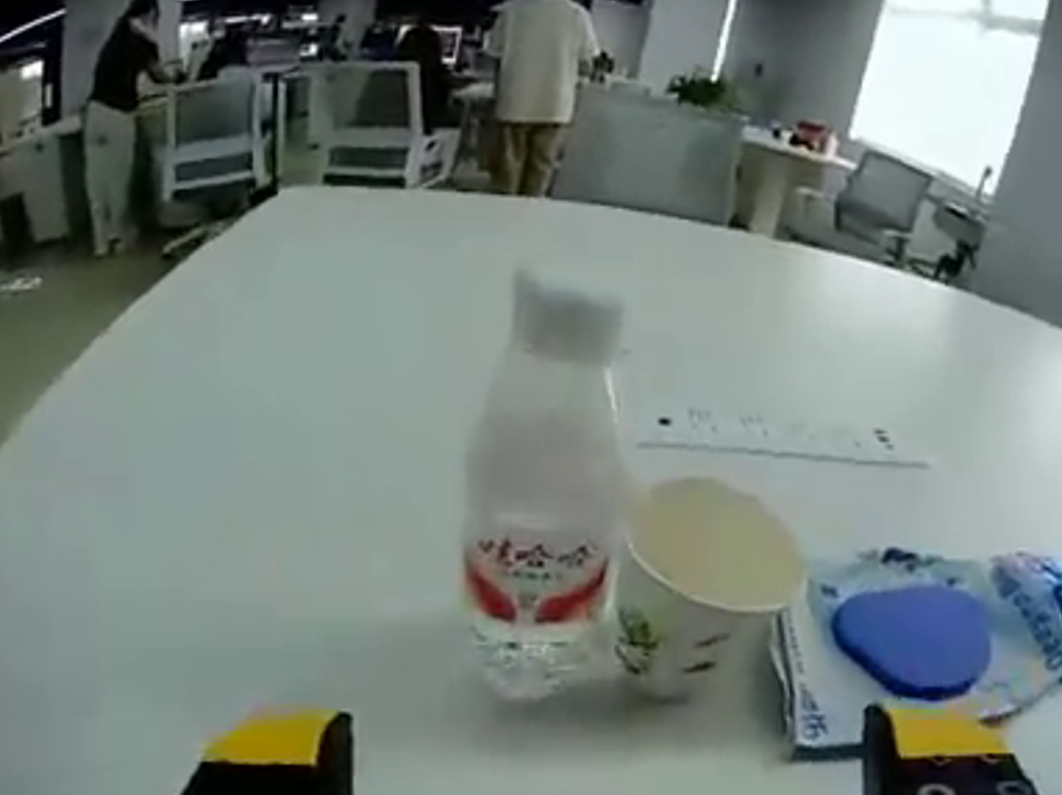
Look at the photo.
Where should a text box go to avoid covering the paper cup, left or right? Left.
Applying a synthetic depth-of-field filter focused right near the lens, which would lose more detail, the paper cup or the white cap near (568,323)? The paper cup.
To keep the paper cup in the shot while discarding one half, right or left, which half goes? Left.
